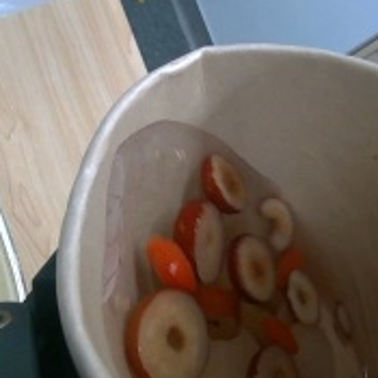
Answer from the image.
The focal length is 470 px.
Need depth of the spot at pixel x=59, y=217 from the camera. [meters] 0.383 meters
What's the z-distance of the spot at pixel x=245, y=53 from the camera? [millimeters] 97 millimeters
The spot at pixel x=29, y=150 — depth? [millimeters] 390 millimeters
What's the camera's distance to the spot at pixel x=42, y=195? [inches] 15.0 inches
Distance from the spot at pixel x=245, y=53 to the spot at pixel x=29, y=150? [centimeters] 32.5 centimeters
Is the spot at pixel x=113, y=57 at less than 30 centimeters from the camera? No
